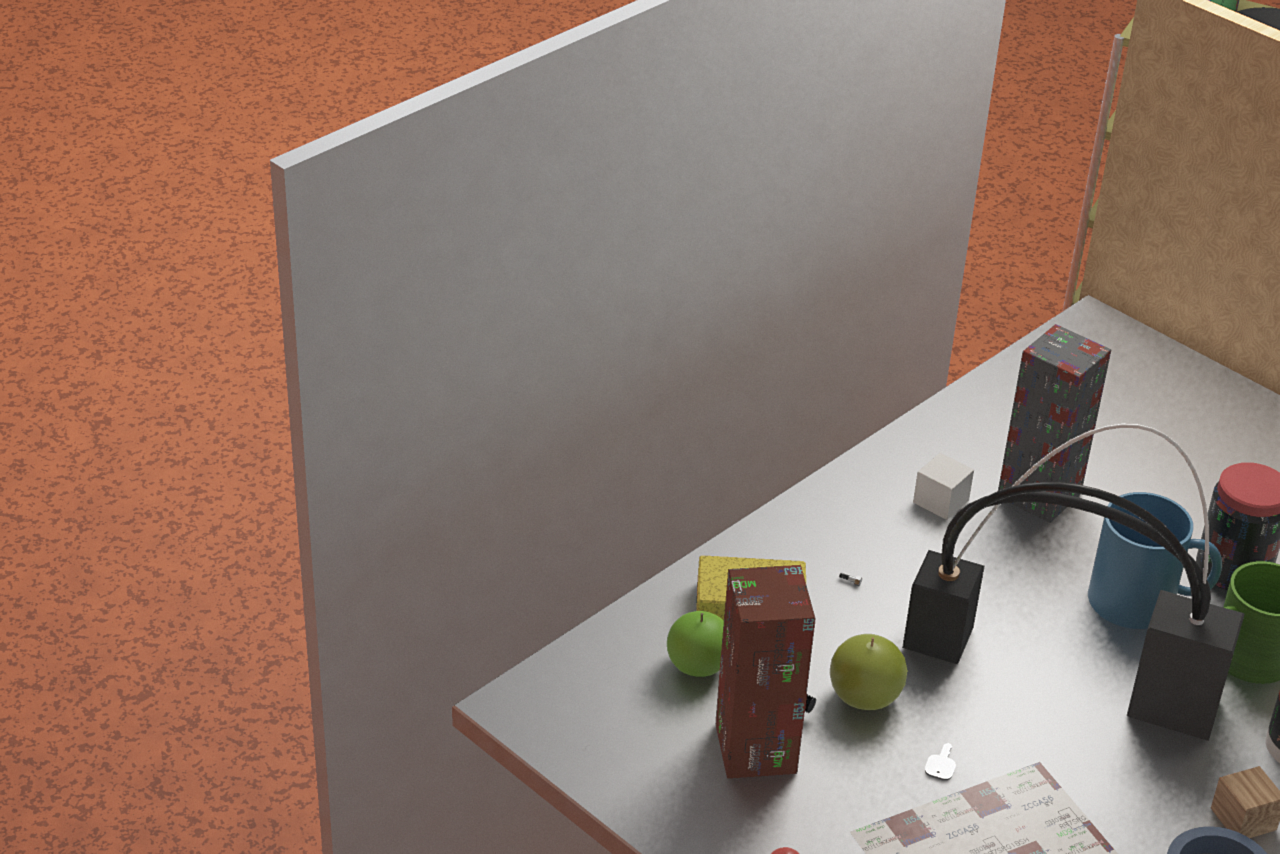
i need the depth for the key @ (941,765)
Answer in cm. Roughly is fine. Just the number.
210
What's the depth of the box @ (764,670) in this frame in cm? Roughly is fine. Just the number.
200
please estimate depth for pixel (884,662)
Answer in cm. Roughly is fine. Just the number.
212
